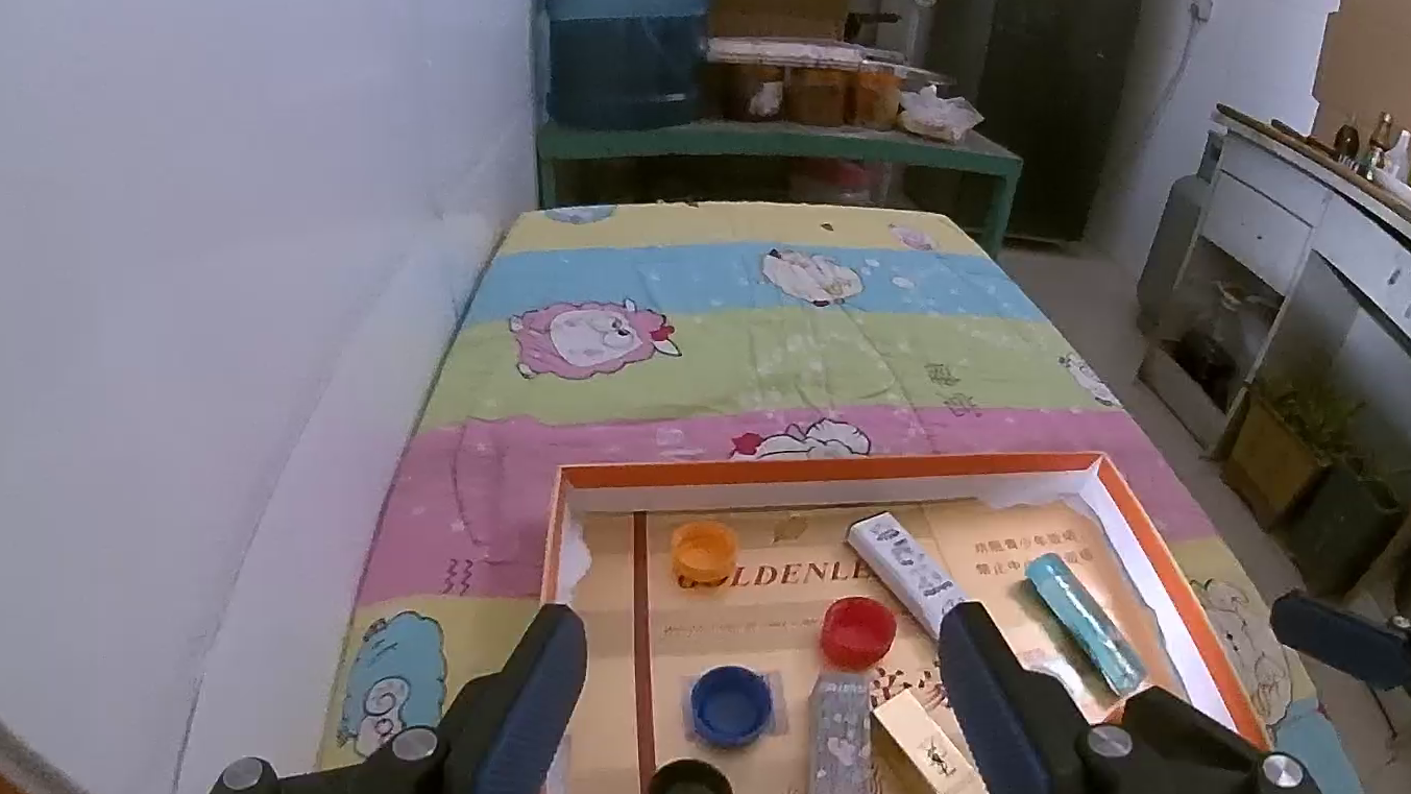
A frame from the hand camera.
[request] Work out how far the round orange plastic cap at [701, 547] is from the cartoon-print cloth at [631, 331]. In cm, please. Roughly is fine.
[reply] Approximately 21 cm.
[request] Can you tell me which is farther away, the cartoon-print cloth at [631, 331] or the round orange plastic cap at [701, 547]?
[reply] The cartoon-print cloth, by depth.
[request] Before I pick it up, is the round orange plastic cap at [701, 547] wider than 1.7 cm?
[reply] yes
